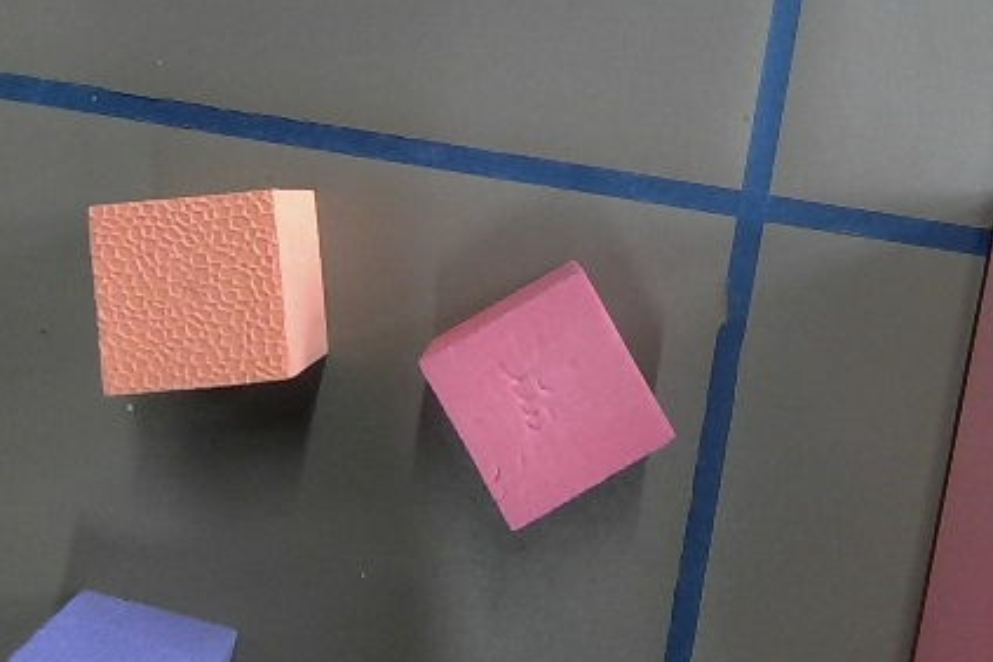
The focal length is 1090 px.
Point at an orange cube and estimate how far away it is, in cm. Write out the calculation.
Location: (207, 282)
Endpoints: (200, 198), (217, 385)
Size in the image = √((217 - 200)² + (385 - 198)²) = 188 px
Real size ≈ 5.9 cm
Distance = focal length × real size / size in the image = 1090 × 5.9 / 188 = 34.2 cm
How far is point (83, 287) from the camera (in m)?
0.402
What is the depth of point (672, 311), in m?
0.398
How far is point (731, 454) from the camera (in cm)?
39.8
